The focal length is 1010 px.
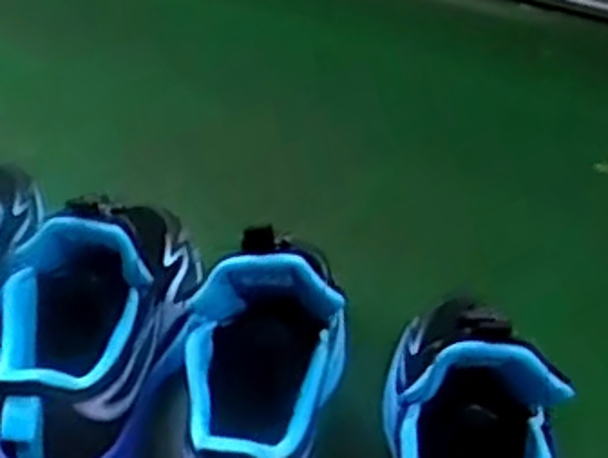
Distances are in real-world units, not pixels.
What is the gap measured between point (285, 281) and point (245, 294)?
43 mm

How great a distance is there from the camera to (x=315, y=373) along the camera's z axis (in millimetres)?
550

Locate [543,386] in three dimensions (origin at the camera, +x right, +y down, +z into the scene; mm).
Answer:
(120, 79, 514)

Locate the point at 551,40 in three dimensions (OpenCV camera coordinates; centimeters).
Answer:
(26.1, -19.9, 107.4)

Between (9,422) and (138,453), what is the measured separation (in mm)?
114

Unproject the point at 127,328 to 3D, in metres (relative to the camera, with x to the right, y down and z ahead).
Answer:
(-0.100, 0.056, 0.571)

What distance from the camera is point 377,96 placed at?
1071 mm

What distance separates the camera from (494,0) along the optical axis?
3.547ft

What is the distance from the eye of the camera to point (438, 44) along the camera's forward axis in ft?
3.628

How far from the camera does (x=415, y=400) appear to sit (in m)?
0.517

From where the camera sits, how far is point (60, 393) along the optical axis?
1.723 feet

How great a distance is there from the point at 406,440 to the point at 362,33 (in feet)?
2.114

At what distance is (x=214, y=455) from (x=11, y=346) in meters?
0.148

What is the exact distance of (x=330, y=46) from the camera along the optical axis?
3.625 feet

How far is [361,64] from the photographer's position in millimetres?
1082

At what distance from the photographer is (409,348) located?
0.641 m
